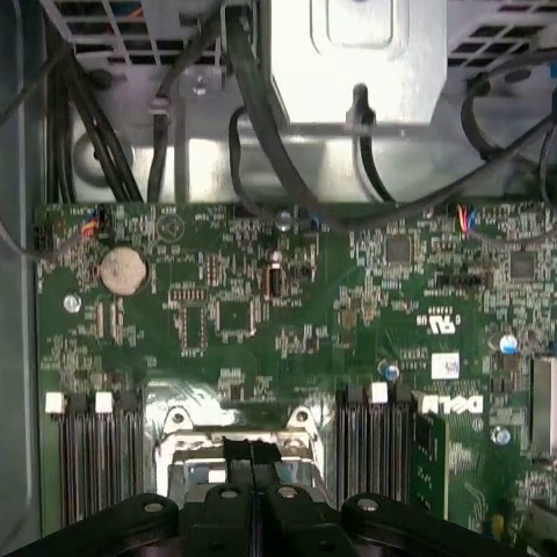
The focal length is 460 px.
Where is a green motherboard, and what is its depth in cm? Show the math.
Pixel: (210, 310)
Opposite edges: (39, 369), (534, 374)
Size in the image = √((534 − 39)² + (374 − 369)²) = 495 px
Physical size ≈ 22.8 cm
Depth = focal length × physical size ÷ size in the image = 460 × 22.8 ÷ 495 = 21.2 cm
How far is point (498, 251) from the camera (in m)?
0.210
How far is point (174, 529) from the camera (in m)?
0.102
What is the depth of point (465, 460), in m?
0.212
